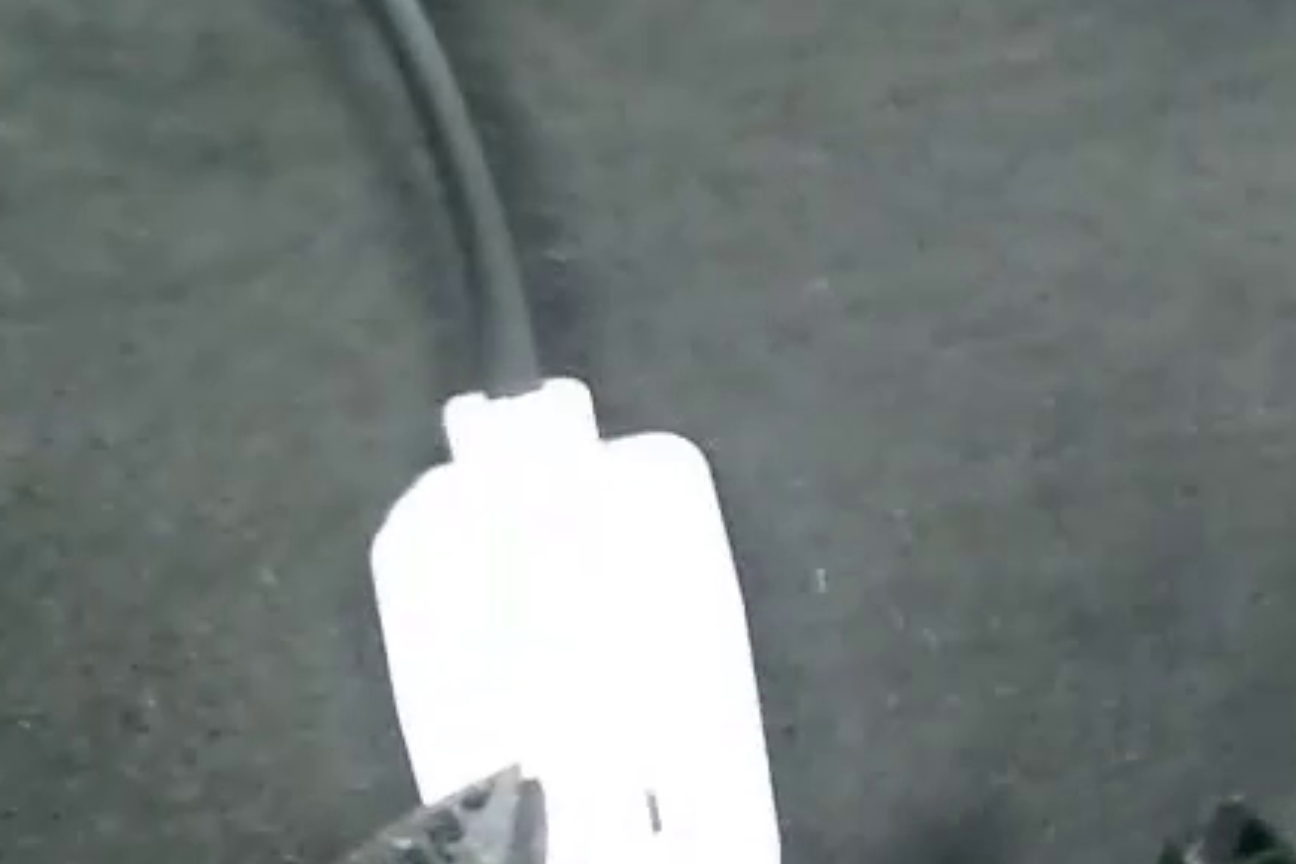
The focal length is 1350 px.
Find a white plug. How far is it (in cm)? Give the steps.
Position in the image: (555, 579)
Opposite edges: (401, 724), (751, 665)
Size in the image = sqrt((751 - 401)^2 + (724 - 665)^2) = 355 px
Actual size: about 3.5 cm
Distance = focal length * actual size / size in the image = 1350 * 3.5 / 355 = 13.3 cm
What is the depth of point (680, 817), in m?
0.137
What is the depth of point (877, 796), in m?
0.140
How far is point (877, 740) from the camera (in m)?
0.137
